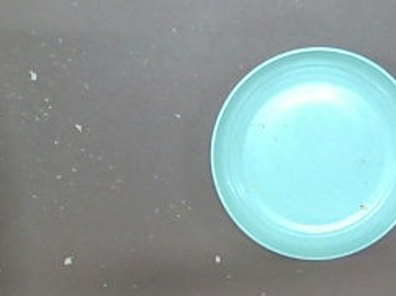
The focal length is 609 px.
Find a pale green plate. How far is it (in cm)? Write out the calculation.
Location: (317, 152)
Opposite edges: (270, 59), (364, 248)
Size in the image = √((364 − 270)² + (248 − 59)²) = 211 px
Physical size ≈ 20.1 cm
Distance from the camera = focal length × physical size / size in the image = 609 × 20.1 / 211 = 58.0 cm
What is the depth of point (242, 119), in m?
0.58
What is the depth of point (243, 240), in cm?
60.3
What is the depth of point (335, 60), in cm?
56.0
